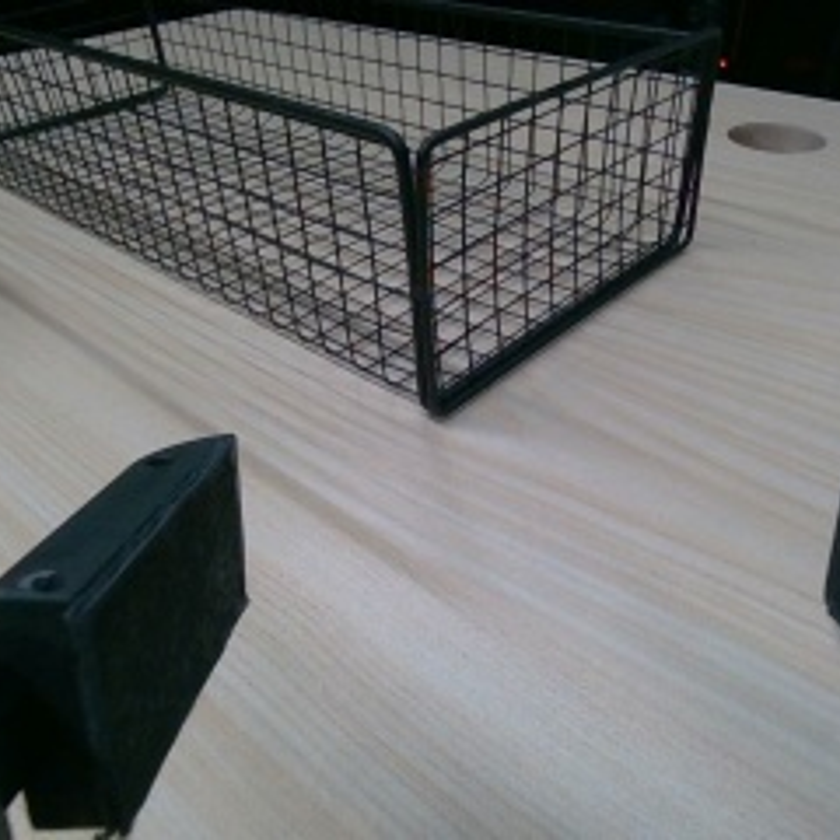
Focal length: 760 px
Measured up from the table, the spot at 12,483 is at 0.0 cm.
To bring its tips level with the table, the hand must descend 5.8 cm.
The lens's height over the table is 13.3 cm.
